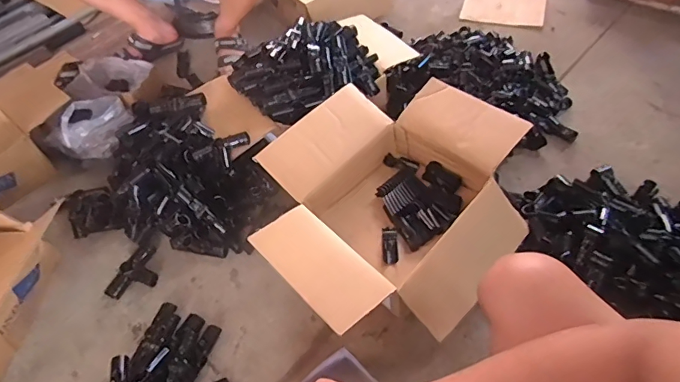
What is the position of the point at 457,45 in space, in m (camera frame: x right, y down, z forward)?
(0.323, -0.400, 1.284)

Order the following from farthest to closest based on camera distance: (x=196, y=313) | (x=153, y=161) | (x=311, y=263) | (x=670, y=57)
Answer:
(x=670, y=57) → (x=153, y=161) → (x=196, y=313) → (x=311, y=263)

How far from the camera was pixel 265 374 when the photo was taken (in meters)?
0.88

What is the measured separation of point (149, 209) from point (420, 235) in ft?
1.98

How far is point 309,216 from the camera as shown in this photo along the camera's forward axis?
0.90 m

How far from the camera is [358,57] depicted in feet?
3.77

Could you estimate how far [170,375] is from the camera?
0.83 metres

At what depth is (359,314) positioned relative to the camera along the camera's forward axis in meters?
0.78

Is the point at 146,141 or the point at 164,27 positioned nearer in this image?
the point at 146,141

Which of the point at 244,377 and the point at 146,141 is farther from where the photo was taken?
the point at 146,141

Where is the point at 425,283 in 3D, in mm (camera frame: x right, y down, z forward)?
(152, 165, 832)

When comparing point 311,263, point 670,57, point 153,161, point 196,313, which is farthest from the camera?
point 670,57

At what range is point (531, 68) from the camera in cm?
125.5

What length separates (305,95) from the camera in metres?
1.07

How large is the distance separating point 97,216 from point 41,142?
0.33 metres

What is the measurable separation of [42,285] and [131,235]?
0.20 metres

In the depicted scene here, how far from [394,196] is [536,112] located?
1.590ft

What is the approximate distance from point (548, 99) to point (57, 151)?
1289mm

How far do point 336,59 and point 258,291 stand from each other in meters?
0.56

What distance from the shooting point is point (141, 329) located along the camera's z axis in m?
0.93

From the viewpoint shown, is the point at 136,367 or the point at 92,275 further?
the point at 92,275

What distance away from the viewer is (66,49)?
158.2cm

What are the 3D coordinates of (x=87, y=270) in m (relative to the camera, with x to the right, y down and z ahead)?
(-0.557, 0.176, 1.028)
